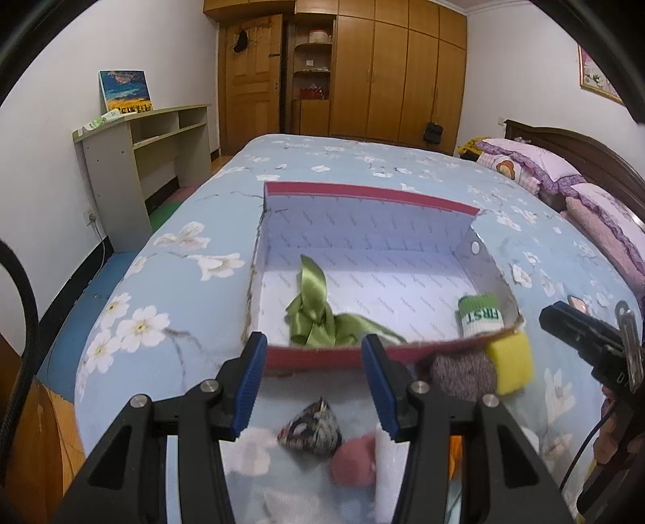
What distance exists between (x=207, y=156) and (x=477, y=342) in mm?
2206

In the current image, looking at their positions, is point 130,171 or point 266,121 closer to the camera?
point 130,171

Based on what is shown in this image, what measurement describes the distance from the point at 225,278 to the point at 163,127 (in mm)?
1569

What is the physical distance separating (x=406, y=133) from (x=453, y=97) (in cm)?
85.9

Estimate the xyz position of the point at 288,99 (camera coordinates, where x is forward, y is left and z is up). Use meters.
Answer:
(2.549, 0.294, 2.239)

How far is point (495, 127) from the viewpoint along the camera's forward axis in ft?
5.449

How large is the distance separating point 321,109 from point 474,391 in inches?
117.72

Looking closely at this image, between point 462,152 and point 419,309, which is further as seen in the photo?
point 462,152

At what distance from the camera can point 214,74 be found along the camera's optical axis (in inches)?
85.45

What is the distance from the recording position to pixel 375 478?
0.387ft

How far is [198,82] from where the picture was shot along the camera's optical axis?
6.151ft

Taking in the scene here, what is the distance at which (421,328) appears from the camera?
238 mm

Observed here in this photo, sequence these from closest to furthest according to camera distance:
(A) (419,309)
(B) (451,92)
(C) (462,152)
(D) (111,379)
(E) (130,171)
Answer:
1. (D) (111,379)
2. (A) (419,309)
3. (E) (130,171)
4. (C) (462,152)
5. (B) (451,92)

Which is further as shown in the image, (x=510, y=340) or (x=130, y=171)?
(x=130, y=171)

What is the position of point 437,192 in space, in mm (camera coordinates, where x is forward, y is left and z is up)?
(599, -350, 231)

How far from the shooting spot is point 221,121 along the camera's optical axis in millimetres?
2729

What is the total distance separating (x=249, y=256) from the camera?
0.303m

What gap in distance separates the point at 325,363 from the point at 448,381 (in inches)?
4.02

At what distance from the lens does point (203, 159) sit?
5.922 feet

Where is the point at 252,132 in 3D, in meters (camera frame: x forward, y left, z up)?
(2.797, 0.788, 1.879)

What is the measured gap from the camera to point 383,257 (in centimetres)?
31.2

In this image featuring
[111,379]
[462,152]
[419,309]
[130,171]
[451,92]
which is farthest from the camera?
[451,92]

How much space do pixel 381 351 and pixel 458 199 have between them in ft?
2.185
